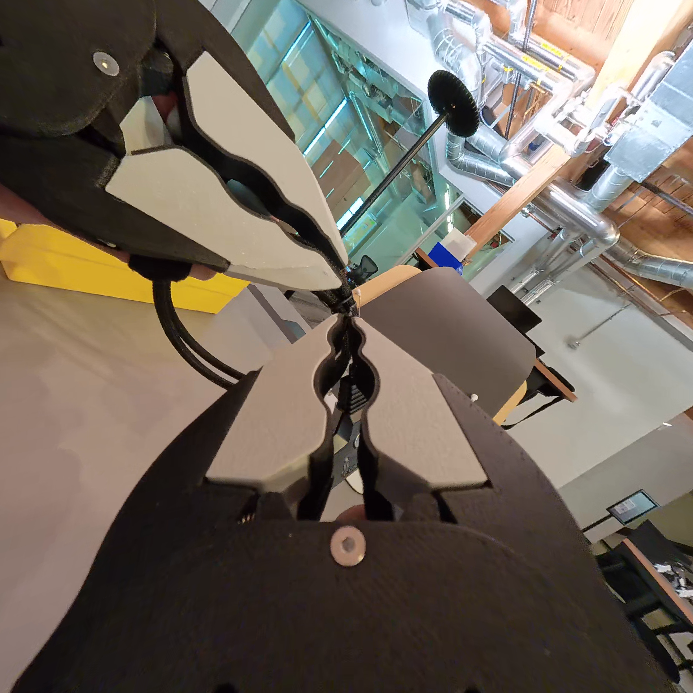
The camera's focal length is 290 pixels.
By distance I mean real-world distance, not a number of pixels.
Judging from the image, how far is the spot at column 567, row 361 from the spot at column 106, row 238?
5036 mm.
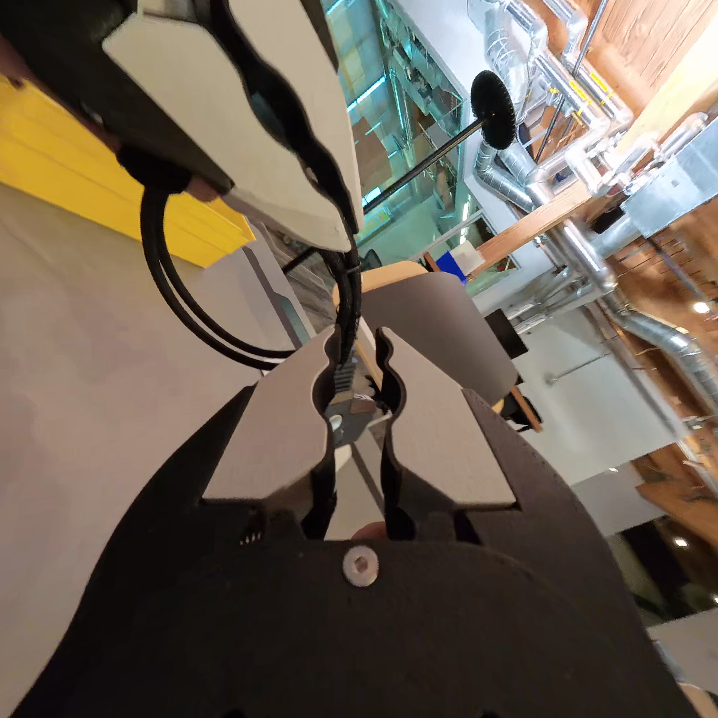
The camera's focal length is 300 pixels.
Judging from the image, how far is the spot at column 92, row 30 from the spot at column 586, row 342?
5208 mm.
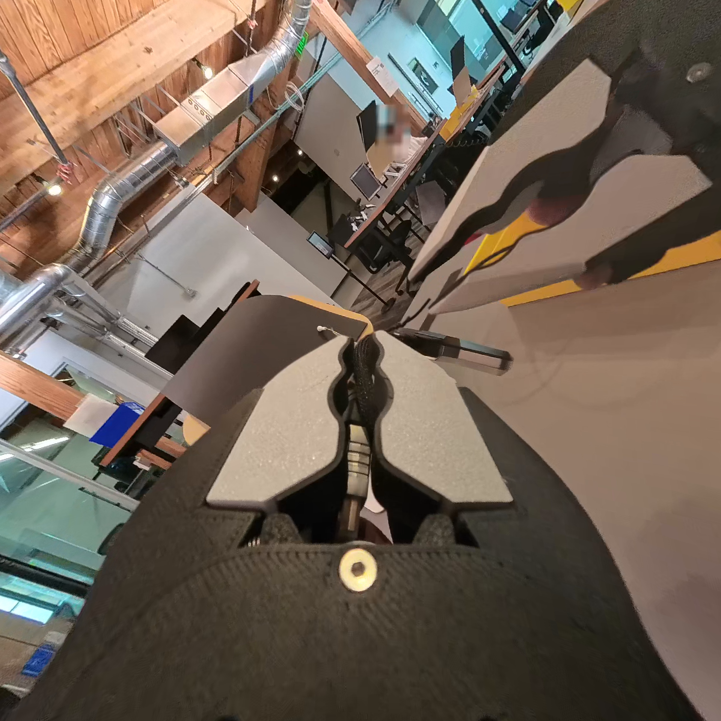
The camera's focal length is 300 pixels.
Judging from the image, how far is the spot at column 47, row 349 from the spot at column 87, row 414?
2694 mm.
